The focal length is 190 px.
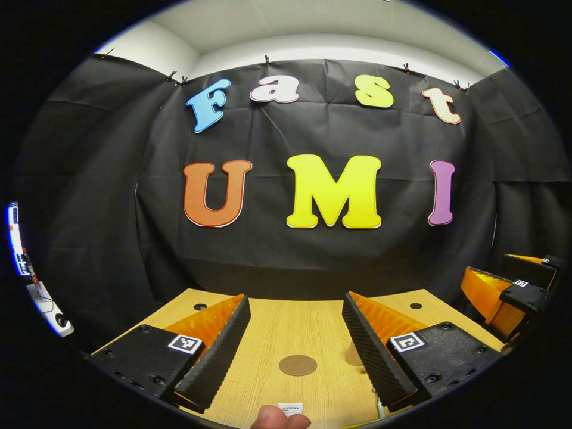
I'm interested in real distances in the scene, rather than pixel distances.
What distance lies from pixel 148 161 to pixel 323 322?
1.005 metres

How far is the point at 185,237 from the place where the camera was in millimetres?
700

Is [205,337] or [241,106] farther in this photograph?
[241,106]

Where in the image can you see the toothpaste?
[289,409]

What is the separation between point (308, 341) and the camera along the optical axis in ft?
1.357

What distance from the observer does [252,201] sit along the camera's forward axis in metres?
0.689

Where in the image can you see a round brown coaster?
[297, 364]

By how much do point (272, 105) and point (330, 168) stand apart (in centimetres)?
41.0

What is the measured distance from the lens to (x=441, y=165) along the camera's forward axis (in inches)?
22.84

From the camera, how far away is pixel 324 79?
680 millimetres

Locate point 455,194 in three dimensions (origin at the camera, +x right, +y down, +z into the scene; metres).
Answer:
(0.734, -0.108, 0.583)

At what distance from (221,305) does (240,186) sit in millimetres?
622

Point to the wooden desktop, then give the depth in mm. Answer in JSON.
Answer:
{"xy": [277, 328], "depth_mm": 480}

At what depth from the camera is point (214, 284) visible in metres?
0.688

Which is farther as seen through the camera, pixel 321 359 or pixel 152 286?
pixel 152 286

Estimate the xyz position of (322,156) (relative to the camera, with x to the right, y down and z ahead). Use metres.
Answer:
(0.133, -0.246, 0.667)

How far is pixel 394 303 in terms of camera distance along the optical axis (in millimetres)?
570

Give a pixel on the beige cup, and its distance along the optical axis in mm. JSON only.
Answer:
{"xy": [353, 356], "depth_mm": 326}

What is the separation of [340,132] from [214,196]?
56.4 cm

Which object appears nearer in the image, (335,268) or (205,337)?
(205,337)

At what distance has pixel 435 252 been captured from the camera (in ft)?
2.014
